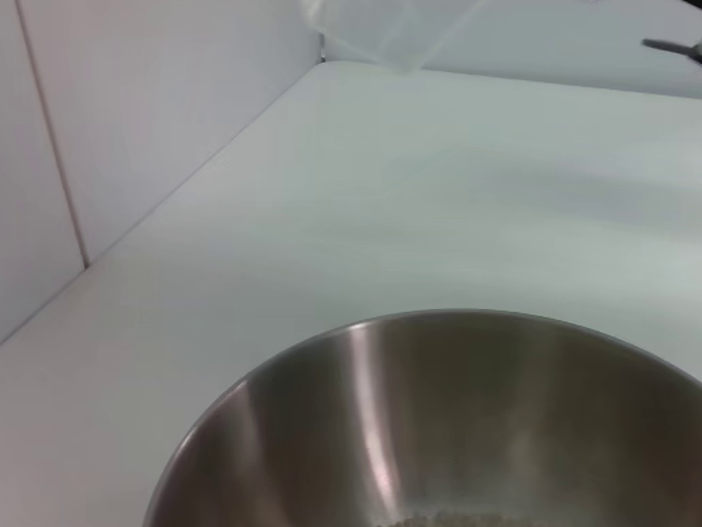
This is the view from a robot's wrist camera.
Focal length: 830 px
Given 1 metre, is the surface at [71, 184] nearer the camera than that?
Yes.
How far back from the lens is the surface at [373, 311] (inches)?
Maybe 20.0 inches.
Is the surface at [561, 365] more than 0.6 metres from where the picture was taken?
No.
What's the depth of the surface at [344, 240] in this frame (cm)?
Roughly 57.5 centimetres.
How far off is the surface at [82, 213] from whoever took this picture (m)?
0.542 metres or so.
